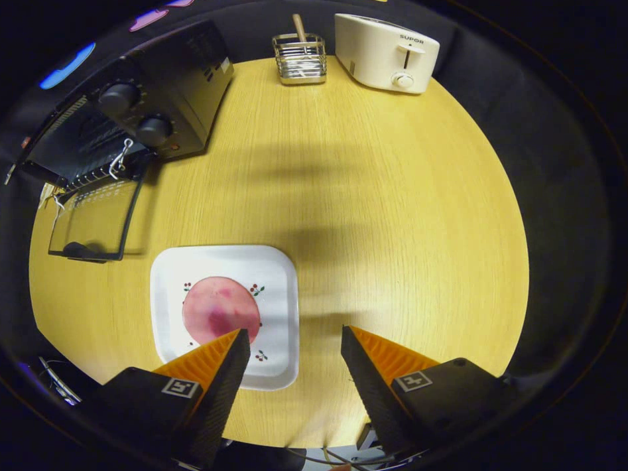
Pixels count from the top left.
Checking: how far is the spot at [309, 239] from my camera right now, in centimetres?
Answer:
19.3
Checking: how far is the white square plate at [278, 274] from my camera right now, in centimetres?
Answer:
18.6
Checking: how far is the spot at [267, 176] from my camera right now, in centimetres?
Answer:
20.8
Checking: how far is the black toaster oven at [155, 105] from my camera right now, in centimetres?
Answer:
11.8
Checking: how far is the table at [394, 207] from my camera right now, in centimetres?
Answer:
19.3
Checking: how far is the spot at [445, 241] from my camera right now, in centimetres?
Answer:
18.6
